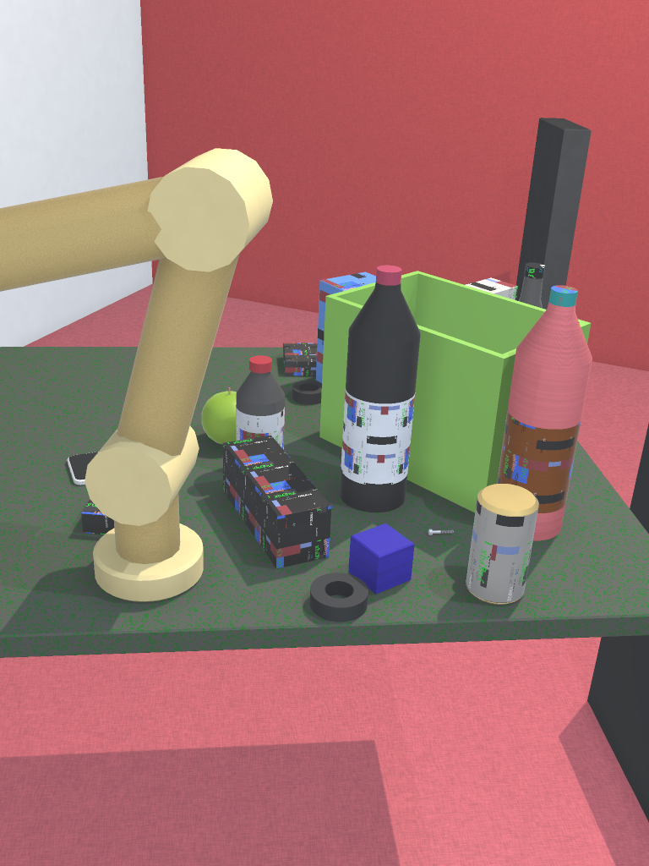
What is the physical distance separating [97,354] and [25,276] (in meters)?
0.821

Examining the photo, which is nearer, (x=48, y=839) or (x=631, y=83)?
(x=48, y=839)

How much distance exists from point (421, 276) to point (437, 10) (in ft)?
9.578

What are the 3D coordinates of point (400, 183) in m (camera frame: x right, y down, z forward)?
(0.348, -1.144, 4.210)

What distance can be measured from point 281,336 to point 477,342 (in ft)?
9.903

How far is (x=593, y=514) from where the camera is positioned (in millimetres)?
1205

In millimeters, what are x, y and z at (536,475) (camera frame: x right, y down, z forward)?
(255, 51, 1102)

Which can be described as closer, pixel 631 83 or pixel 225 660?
pixel 225 660

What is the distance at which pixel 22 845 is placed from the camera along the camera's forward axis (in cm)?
177.2

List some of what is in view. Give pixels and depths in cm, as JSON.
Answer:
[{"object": "box", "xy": [276, 501], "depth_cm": 106.0}]

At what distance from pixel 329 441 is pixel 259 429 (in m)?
0.177

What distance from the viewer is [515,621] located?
100.0cm

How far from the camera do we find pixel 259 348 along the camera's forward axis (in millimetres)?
1687

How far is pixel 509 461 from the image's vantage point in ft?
3.665

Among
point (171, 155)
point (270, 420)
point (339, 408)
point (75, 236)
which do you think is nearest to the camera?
point (75, 236)

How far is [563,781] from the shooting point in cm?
197.0

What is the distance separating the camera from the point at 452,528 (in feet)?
3.803

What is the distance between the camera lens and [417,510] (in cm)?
119.6
